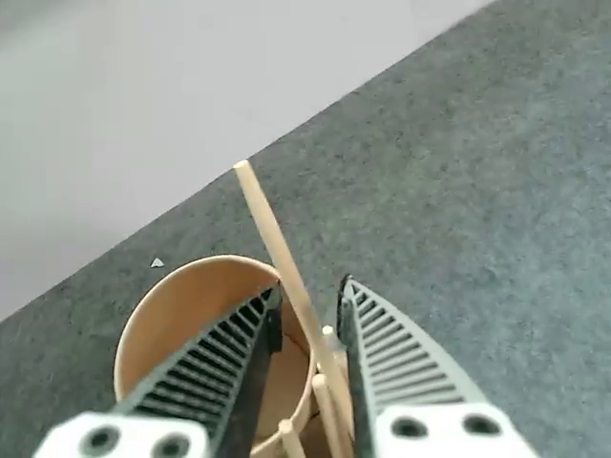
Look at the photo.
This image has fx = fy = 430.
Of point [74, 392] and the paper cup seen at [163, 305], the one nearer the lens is the paper cup seen at [163, 305].
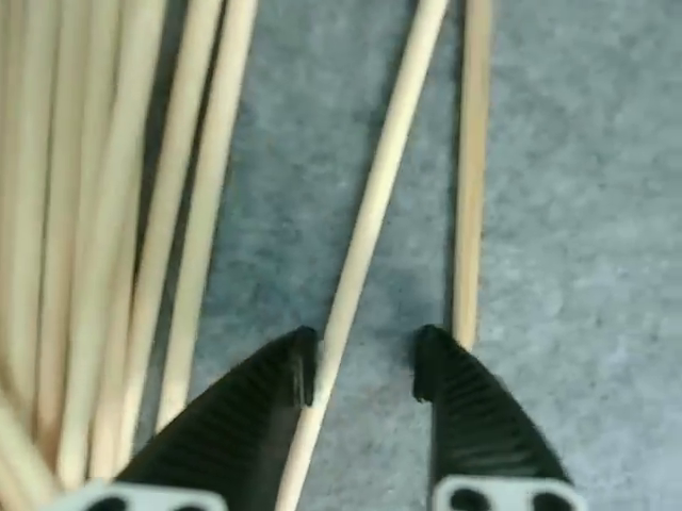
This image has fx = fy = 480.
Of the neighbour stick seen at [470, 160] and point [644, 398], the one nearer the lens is the neighbour stick seen at [470, 160].
